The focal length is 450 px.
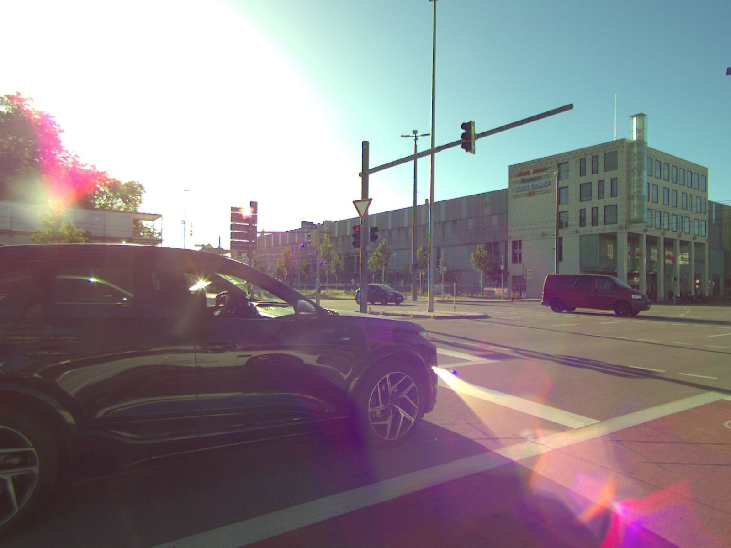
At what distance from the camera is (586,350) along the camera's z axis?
31.5ft

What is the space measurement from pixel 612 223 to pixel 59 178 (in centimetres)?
6832

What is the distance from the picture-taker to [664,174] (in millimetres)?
69602

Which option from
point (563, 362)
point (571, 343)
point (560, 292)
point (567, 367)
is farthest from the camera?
point (560, 292)

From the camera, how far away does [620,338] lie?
11.7 metres

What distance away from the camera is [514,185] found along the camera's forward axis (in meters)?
74.1

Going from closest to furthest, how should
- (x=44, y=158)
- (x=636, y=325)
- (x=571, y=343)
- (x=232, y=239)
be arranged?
1. (x=571, y=343)
2. (x=636, y=325)
3. (x=232, y=239)
4. (x=44, y=158)

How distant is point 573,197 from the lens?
6697cm

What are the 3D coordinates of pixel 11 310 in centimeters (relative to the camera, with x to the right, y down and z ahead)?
(-202, 20, 245)

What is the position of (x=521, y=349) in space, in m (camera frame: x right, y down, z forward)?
(3.16, 1.48, 9.33)

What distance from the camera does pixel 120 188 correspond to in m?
61.9

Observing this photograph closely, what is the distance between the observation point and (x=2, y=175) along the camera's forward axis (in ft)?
144

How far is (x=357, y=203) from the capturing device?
1637 centimetres

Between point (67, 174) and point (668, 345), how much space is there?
5570cm

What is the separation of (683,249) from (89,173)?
90.3 m

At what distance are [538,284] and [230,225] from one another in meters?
20.8

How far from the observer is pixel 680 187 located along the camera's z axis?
7250 centimetres

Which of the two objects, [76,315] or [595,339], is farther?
[595,339]

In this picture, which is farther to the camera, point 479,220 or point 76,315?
point 479,220

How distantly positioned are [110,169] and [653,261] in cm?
8059

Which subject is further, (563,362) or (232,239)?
(232,239)

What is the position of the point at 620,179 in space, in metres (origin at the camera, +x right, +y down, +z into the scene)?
(34.02, -12.18, 62.22)

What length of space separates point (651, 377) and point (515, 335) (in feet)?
15.0
